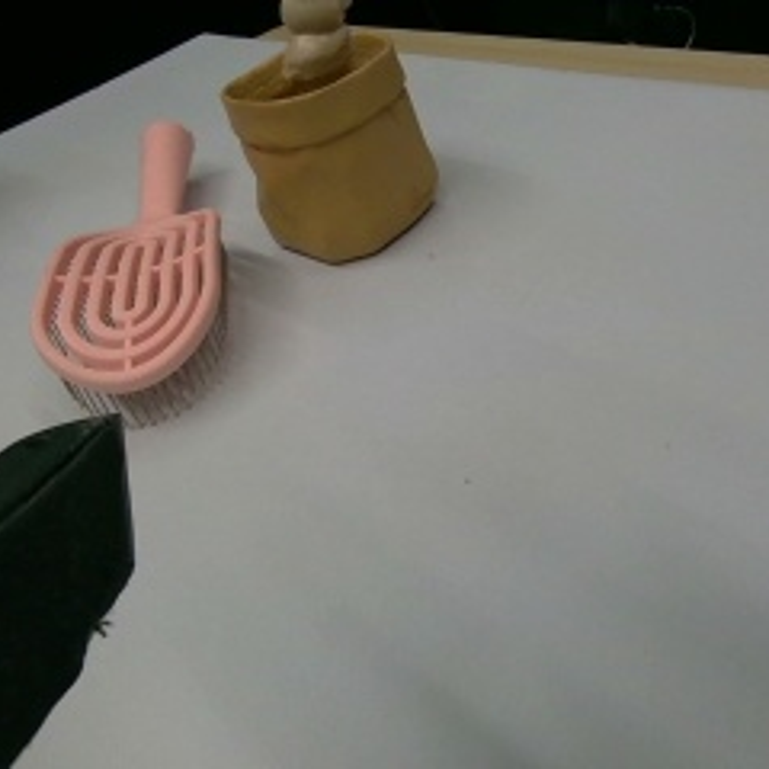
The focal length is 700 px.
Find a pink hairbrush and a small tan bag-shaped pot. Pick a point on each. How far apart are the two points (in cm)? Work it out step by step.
Pink hairbrush: pixel (129, 309), depth ~ 26.6 cm
Small tan bag-shaped pot: pixel (331, 136), depth ~ 27.6 cm
Gap across the image ~ 10.3 cm
Depth gap = 27.6 - 26.6 = 1.0 cm
Total distance = sqrt(gap across the image**2 + depth gap**2) = sqrt(10.3**2 + 1.0**2) = 10.3 cm
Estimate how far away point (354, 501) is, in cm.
21.6
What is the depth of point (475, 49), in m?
0.550
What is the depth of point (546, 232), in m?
0.303
